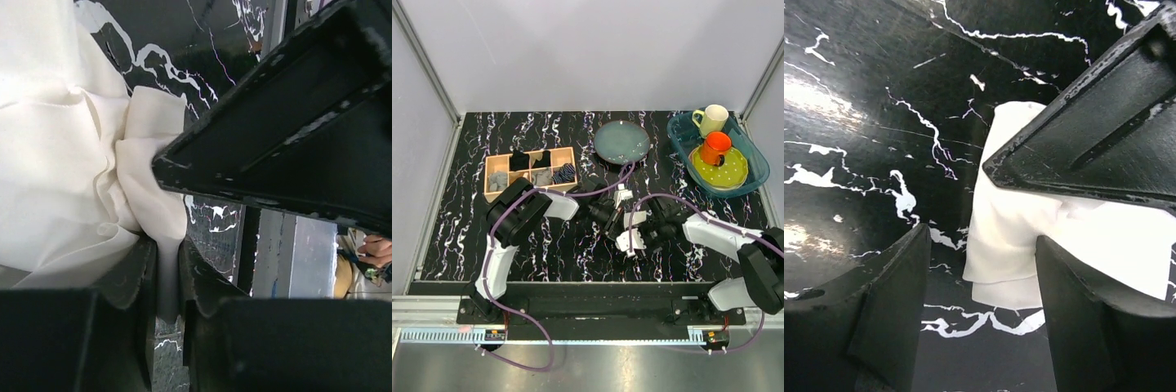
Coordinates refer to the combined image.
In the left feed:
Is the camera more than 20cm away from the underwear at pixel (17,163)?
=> no
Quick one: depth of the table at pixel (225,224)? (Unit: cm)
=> 23.1cm
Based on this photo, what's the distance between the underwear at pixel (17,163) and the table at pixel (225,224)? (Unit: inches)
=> 6.5in
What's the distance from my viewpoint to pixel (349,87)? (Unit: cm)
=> 8.9cm
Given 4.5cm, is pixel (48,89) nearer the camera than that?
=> no
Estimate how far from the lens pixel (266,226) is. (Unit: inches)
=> 12.0in
